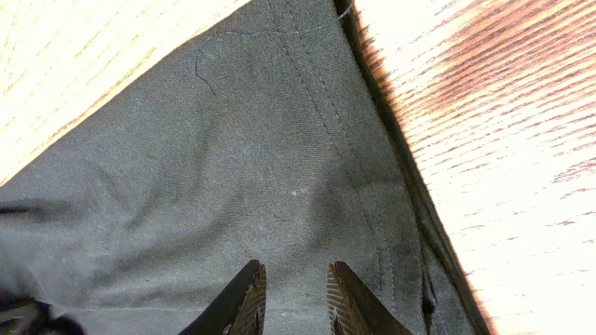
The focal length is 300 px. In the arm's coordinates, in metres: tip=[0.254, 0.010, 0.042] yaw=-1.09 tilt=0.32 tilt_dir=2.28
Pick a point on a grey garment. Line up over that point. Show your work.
Grey garment: pixel (228, 167)
Going straight down, the gripper lands at: (331, 190)
Error right in the picture ≈ -0.054 m
Error up in the picture ≈ 0.001 m
Picture right, in the arm's axes = (cos(yaw), sin(yaw)) = (cos(-1.09), sin(-1.09)) = (0.462, -0.887)
Picture up, in the arm's axes = (-sin(yaw), cos(yaw)) = (0.887, 0.462)
Move = error right × picture right + error up × picture up = -0.054 × (0.462, -0.887) + 0.001 × (0.887, 0.462) = (-0.024, 0.048) m
New position = tip + move = (0.254, 0.010) + (-0.024, 0.048) = (0.230, 0.058) m
Length of the move = √((-0.024)² + 0.048²) = 0.054 m
Lined up before the move (within 0.02 m)? 0.054 ≥ 0.02, so no
